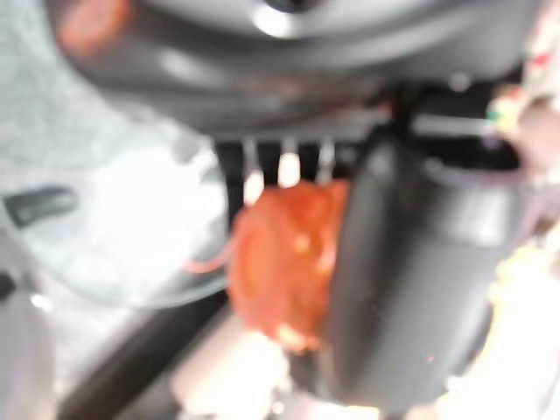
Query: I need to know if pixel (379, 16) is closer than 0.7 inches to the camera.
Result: no
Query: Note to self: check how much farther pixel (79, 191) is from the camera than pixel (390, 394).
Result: 18.0 inches
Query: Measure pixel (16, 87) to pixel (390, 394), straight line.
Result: 24.6 inches
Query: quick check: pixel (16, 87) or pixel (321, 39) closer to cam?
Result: pixel (321, 39)
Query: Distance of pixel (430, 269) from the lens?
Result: 1.7 inches
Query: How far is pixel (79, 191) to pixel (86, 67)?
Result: 24.5 inches
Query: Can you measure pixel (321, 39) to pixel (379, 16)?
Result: 0.3 inches
